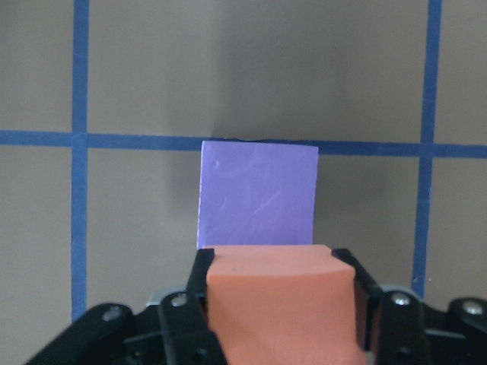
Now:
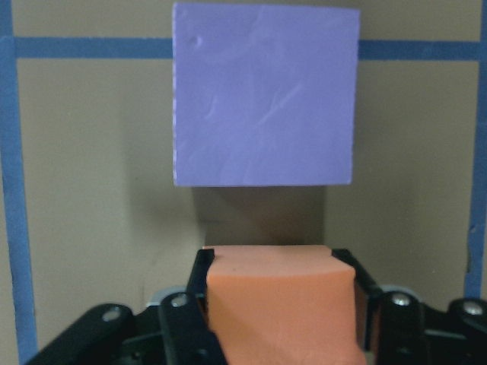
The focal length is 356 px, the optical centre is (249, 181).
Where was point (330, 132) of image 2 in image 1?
[298, 221]
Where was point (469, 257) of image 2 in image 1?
hidden
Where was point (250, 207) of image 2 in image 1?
hidden
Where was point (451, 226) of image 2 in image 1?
[398, 278]
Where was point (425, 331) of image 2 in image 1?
on the gripper
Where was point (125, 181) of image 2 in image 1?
[158, 235]
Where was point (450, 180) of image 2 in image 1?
[397, 243]
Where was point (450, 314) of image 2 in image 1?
on the gripper
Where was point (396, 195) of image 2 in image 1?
[356, 252]
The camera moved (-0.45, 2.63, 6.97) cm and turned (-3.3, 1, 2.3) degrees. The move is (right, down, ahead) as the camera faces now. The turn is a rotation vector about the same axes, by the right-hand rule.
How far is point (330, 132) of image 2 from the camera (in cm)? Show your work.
Match in image 1: (298, 221)
Lens distortion: small
Without the rotation = (298, 221) rotated by (3.3, -1, -2.3) degrees = (293, 198)
Shift in y = 198 - 132 = 66 px
Pixels from centre = 198 - 181 = 17 px
Depth = (focal length * move down - pixels from centre * move ahead) / shift = (356 * 2.63 - 17 * 6.97) / 66 = (936.28 - 118.49) / 66 = 817.79 / 66 = 12.4 cm
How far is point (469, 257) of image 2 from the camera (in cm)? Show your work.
Match in image 1: hidden, so can't triangulate
Estimated depth: about 19.7 cm
